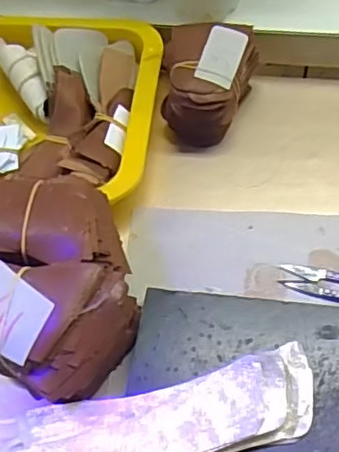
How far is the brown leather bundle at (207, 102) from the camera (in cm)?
49.0
